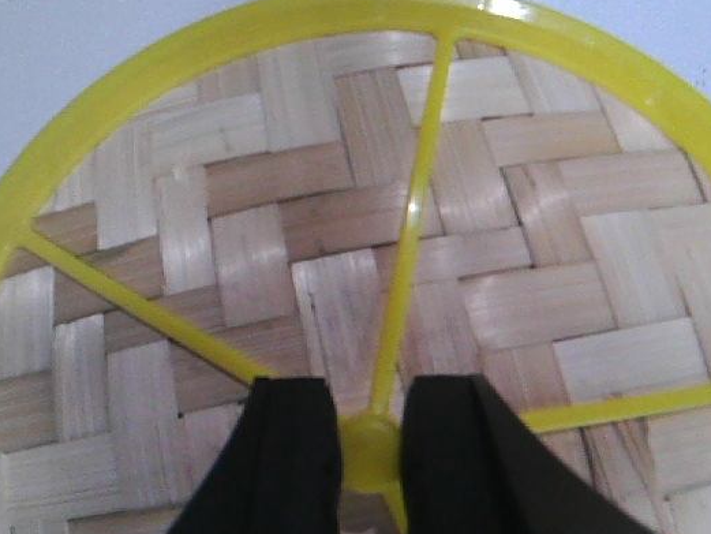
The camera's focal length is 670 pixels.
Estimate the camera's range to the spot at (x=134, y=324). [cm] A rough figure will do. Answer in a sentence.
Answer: The spot at (x=134, y=324) appears at a camera distance of 14 cm.
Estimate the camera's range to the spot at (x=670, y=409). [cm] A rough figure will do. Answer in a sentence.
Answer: The spot at (x=670, y=409) appears at a camera distance of 14 cm.
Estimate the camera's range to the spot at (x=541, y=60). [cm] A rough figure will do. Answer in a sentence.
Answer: The spot at (x=541, y=60) appears at a camera distance of 16 cm.
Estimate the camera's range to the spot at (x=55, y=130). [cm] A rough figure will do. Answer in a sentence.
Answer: The spot at (x=55, y=130) appears at a camera distance of 16 cm.
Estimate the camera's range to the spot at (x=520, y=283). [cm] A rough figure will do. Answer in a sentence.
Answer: The spot at (x=520, y=283) appears at a camera distance of 14 cm.
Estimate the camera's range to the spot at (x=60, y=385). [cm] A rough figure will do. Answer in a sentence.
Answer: The spot at (x=60, y=385) appears at a camera distance of 14 cm.
